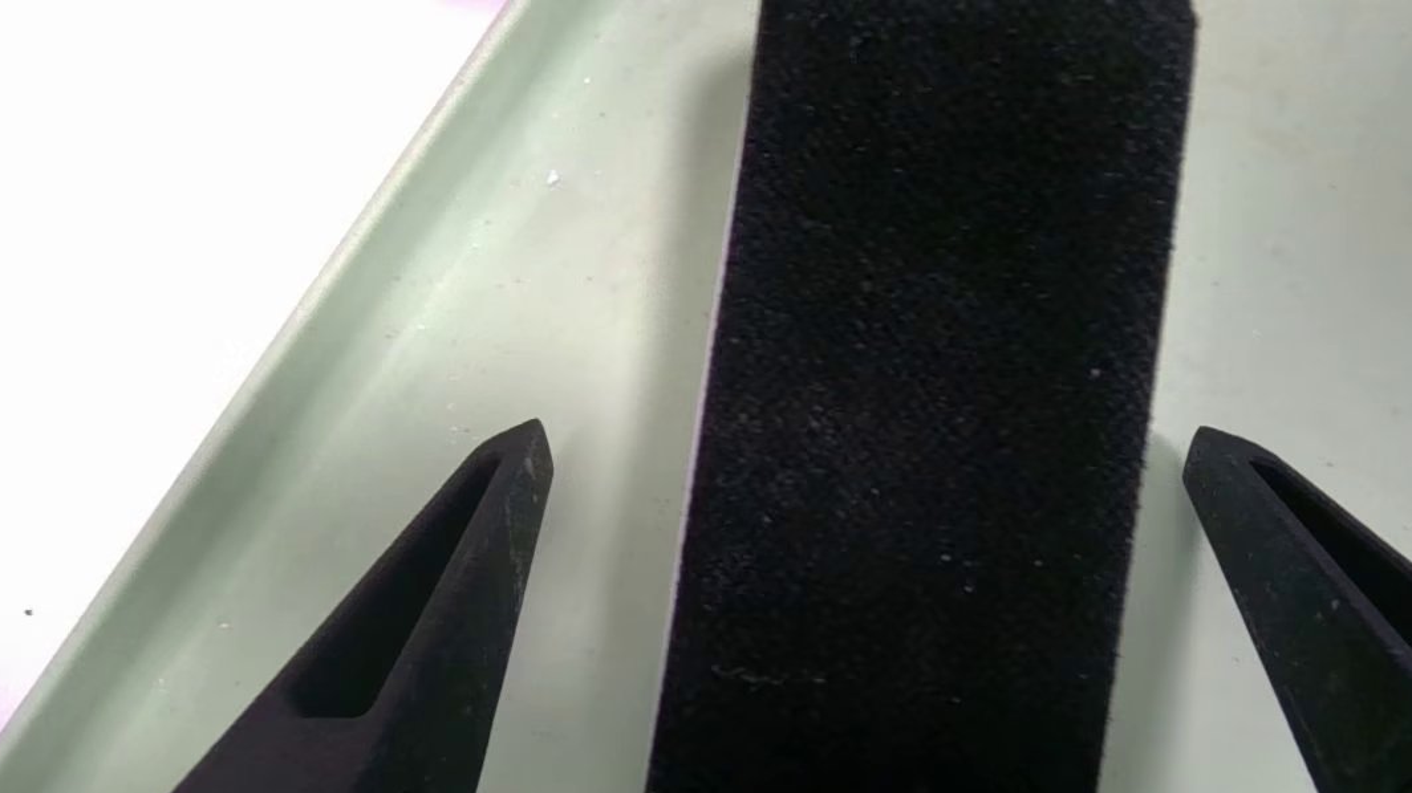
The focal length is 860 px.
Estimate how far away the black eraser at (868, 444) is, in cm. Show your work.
True size ≈ 5.5 cm
Opposite edges: (702, 420), (1140, 484)
Size in the image = sqrt((1140 - 702)^2 + (484 - 420)^2) = 443 px
Distance from the camera = focal length * true size / size in the image = 860 * 5.5 / 443 = 10.7 cm
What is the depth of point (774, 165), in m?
0.11
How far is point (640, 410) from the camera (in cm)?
13.9
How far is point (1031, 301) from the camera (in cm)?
10.6
